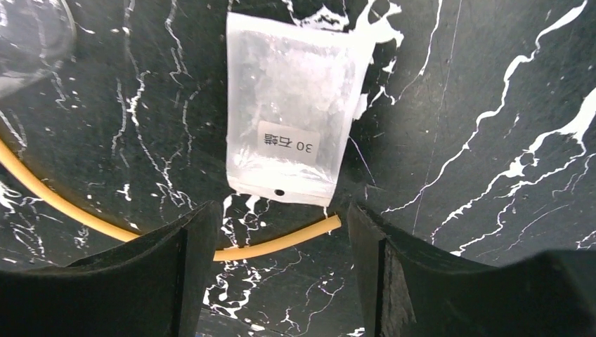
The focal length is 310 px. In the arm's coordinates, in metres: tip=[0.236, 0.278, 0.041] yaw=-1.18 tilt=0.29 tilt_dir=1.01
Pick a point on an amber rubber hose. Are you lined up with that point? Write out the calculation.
Amber rubber hose: at (242, 253)
Spot straight below the gripper: (290, 179)
Error right in the picture: about -0.035 m
Error up in the picture: about -0.072 m
Picture right, in the arm's axes = (cos(yaw), sin(yaw)) = (cos(-1.18), sin(-1.18)) = (0.381, -0.925)
Picture up, in the arm's axes = (-sin(yaw), cos(yaw)) = (0.925, 0.381)
Move = error right * picture right + error up * picture up = -0.035 * (0.381, -0.925) + (-0.072) * (0.925, 0.381) = (-0.080, 0.005) m
New position = tip + move = (0.236, 0.278) + (-0.080, 0.005) = (0.156, 0.283) m
Distance to move = sqrt((-0.080)^2 + 0.005^2) = 0.080 m
Lined up (within 0.02 m)? 0.080 >= 0.02, so no
